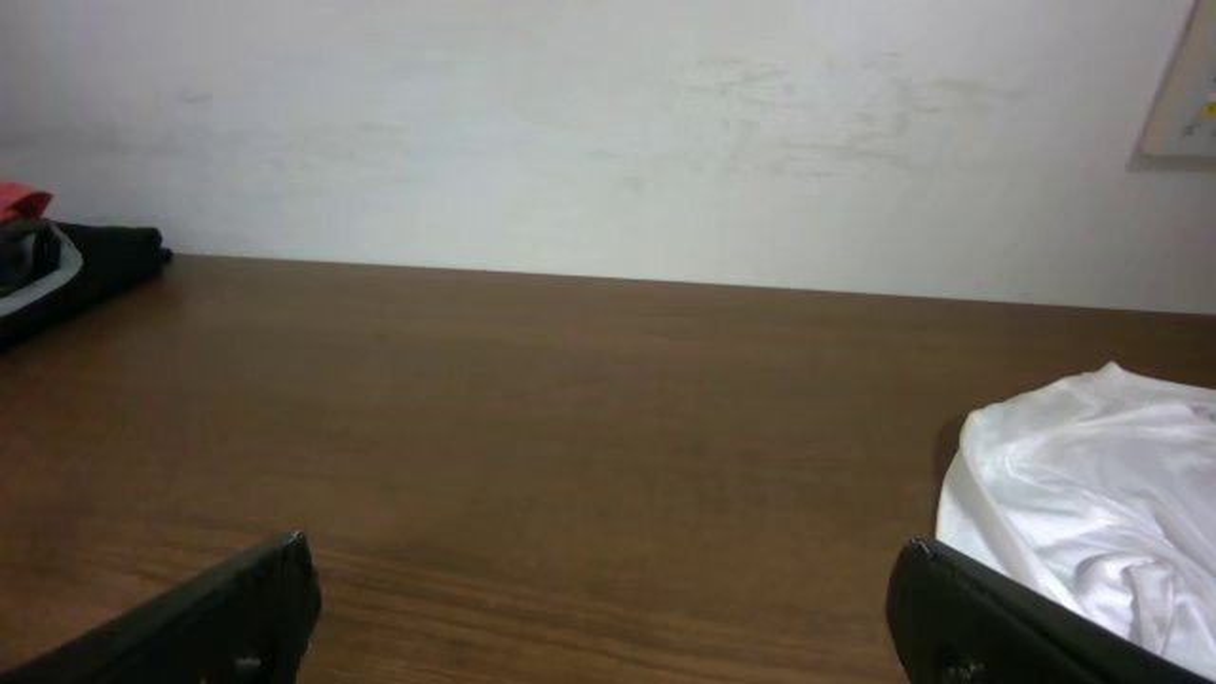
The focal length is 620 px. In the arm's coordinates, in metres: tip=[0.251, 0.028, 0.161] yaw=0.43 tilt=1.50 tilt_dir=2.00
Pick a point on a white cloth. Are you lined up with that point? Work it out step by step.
White cloth: at (1078, 491)
Going straight down, the gripper lands: below the picture
Offset right in the picture ~ 0.258 m
Offset up in the picture ~ 0.191 m
Picture right, in the arm's axes = (cos(yaw), sin(yaw)) = (cos(0.43), sin(0.43)) = (0.909, 0.417)
Picture up, in the arm's axes = (-sin(yaw), cos(yaw)) = (-0.417, 0.909)
Move = offset right * picture right + offset up * picture up = 0.258 * (0.909, 0.417) + 0.191 * (-0.417, 0.909) = (0.155, 0.281) m
New position = tip + move = (0.251, 0.028) + (0.155, 0.281) = (0.406, 0.309) m
Distance to move = sqrt(0.155**2 + 0.281**2) = 0.321 m
Lined up (within 0.02 m)? 0.321 >= 0.02, so no
